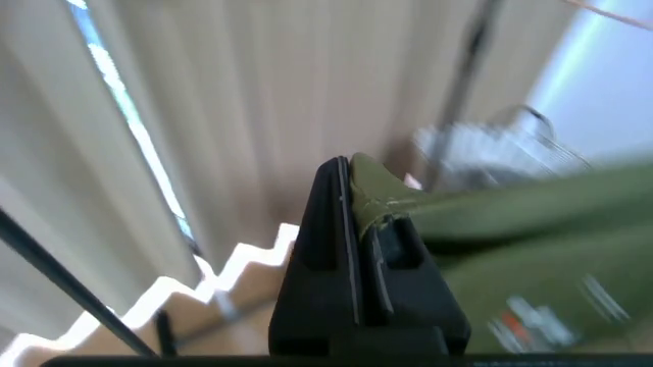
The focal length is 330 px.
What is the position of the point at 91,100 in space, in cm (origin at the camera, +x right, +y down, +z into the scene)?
(-38.5, -13.6, 55.6)

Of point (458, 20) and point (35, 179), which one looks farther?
point (458, 20)

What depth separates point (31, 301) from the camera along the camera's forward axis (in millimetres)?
806

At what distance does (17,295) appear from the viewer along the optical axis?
0.775 meters

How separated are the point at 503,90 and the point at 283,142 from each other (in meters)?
0.690

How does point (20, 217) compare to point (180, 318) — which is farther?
point (180, 318)

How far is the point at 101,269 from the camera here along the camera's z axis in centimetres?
83.1

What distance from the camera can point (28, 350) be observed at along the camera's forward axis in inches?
36.41

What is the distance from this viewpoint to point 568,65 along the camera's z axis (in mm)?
1077

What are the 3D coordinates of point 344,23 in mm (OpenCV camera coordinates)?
(46, -311, 654)

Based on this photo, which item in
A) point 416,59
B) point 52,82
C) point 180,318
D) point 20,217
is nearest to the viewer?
point 52,82

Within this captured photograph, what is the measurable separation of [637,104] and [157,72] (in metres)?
1.403

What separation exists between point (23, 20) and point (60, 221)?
1.336 ft

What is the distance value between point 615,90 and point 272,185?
1.186 metres

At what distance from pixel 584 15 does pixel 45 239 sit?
1.476 m

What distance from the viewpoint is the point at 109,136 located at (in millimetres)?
612

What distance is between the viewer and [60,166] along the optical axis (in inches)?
23.55

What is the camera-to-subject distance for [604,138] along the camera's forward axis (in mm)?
1187

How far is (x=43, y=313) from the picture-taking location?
33.66 inches

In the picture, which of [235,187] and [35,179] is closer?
[35,179]

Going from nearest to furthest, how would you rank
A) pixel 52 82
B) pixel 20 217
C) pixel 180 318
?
pixel 52 82, pixel 20 217, pixel 180 318

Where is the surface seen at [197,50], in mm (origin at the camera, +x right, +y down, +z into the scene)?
(-213, -227, 574)

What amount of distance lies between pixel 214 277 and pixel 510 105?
3.610ft
